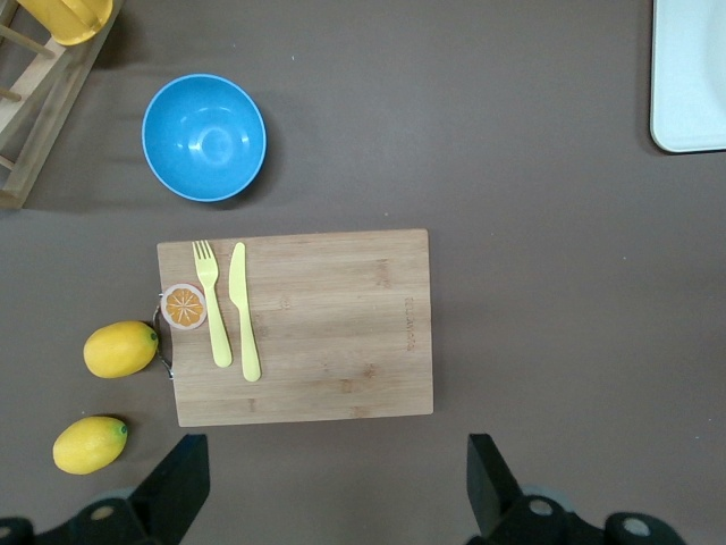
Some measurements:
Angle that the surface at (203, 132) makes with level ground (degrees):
17
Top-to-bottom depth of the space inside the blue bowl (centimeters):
4.4
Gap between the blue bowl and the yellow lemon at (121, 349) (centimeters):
16.1
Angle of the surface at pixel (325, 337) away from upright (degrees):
89
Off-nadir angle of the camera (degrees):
7
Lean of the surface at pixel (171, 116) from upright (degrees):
35
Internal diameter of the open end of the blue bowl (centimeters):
12.0
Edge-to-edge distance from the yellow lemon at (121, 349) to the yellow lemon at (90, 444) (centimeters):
6.5
